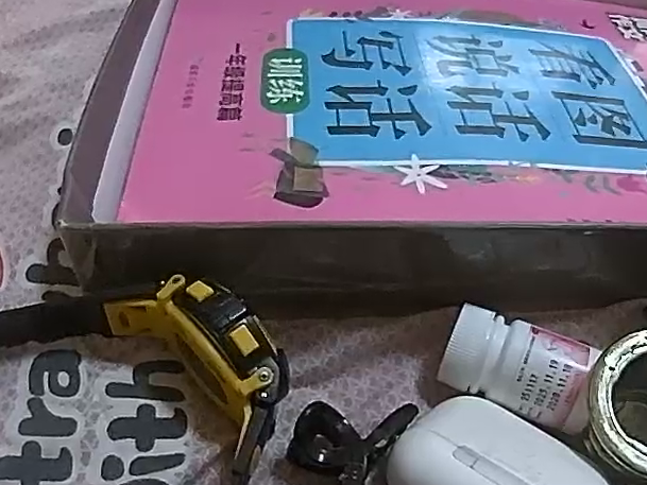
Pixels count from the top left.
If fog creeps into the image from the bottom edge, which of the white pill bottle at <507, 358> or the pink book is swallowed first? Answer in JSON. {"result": "the white pill bottle"}
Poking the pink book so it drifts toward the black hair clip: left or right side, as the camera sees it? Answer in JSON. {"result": "right"}
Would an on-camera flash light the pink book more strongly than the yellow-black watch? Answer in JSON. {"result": "no"}
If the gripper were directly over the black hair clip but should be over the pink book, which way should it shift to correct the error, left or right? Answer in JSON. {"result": "right"}
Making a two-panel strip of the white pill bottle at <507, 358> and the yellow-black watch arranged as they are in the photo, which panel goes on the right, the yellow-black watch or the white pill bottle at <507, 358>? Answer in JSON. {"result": "the white pill bottle"}
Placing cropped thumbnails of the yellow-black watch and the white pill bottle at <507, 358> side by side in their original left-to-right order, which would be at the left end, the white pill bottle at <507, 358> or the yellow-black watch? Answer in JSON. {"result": "the yellow-black watch"}
